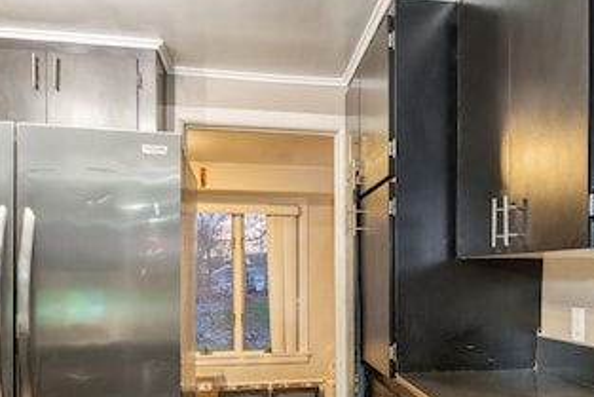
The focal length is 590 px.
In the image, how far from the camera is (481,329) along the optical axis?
211cm

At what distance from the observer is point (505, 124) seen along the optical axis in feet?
5.76

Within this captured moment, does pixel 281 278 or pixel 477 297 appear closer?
pixel 477 297

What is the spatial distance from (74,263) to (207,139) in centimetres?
237

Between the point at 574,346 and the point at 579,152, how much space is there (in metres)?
0.86

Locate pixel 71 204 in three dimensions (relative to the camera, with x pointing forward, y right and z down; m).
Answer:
(2.29, -0.81, 0.03)

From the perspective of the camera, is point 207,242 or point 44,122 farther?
point 207,242

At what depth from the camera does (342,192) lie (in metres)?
3.29

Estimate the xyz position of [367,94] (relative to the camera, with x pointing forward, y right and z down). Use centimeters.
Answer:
(269, 33, -46)

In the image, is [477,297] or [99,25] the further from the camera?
[99,25]

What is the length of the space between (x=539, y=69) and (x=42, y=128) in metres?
1.74

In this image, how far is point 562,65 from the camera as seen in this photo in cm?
142

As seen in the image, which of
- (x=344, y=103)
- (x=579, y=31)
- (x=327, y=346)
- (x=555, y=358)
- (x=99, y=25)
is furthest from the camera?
(x=327, y=346)

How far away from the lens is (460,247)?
209 cm

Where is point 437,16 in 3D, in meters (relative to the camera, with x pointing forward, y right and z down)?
(2.28, 0.55, -0.69)

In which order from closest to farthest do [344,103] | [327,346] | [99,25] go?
[99,25] < [344,103] < [327,346]

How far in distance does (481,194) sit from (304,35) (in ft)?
4.09

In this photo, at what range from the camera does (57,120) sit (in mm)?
2889

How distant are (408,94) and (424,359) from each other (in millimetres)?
999

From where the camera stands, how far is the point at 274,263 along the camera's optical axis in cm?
572

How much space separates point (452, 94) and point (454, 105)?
0.05m

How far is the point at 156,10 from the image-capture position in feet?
8.55

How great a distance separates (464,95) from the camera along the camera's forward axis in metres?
2.12
